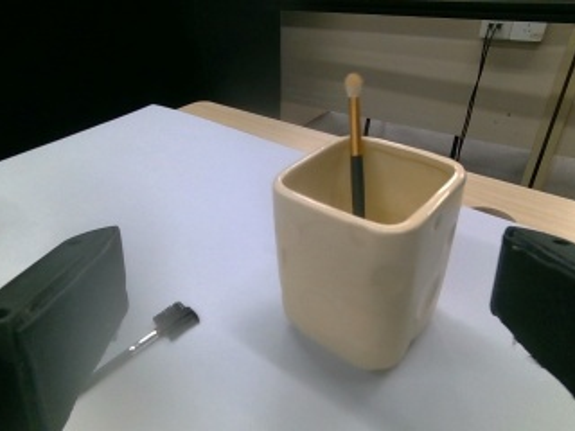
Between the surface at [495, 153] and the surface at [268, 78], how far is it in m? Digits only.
1.1

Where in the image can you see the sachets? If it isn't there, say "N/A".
N/A

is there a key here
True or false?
False.

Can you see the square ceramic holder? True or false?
True.

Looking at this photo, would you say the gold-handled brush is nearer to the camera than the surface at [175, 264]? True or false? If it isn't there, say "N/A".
True.

